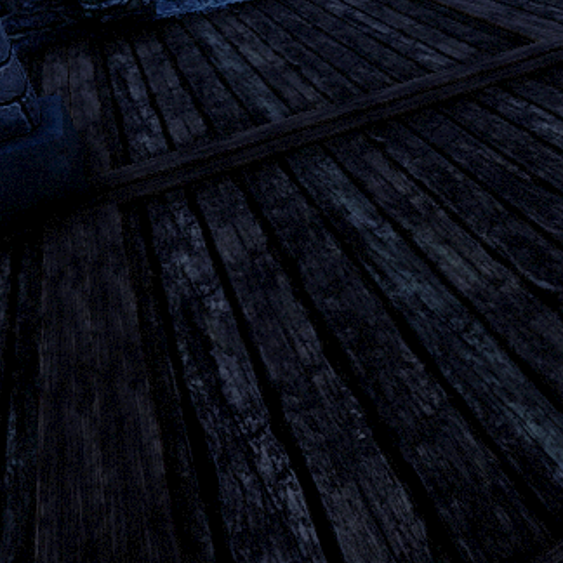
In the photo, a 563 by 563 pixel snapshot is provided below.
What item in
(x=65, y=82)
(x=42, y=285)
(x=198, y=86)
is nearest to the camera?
(x=42, y=285)

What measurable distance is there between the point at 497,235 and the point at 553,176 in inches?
19.0

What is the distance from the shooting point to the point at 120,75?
13.3 feet

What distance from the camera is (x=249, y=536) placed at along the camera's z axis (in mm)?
1488

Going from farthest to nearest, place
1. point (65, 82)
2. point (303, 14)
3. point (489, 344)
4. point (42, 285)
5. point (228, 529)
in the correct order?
point (303, 14) > point (65, 82) > point (42, 285) > point (489, 344) > point (228, 529)

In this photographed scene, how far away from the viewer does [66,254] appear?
97.3 inches

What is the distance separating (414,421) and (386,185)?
1.17 m

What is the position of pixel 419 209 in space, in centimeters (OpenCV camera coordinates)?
(58, -30, 224)

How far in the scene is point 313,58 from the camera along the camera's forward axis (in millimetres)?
3696

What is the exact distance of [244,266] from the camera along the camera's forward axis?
222 cm

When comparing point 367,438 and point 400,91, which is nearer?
point 367,438

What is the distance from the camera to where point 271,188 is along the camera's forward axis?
259 centimetres

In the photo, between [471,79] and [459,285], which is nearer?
[459,285]

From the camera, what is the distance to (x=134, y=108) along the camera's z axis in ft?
11.6

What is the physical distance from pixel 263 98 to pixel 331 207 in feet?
4.21

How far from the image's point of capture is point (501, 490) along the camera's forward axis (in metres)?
1.39

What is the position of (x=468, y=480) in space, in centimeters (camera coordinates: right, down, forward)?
(47, 48, 143)

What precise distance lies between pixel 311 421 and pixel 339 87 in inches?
88.3

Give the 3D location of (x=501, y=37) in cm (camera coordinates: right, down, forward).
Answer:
(151, -169, 343)

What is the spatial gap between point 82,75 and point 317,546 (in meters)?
3.69

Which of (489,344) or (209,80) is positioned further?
(209,80)

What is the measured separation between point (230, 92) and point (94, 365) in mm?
2103

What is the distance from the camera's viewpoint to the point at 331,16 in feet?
14.3
